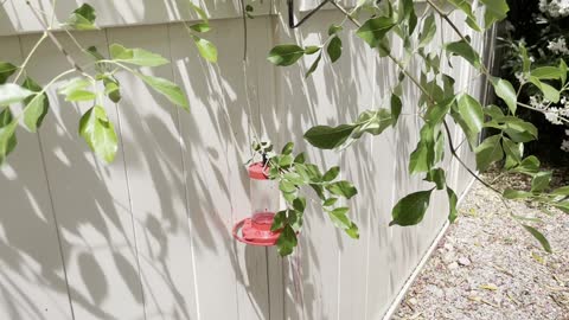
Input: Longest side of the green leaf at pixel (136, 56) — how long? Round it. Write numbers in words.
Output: seven centimetres
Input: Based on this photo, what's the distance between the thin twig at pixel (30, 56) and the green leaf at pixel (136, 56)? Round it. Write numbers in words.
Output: thirteen centimetres
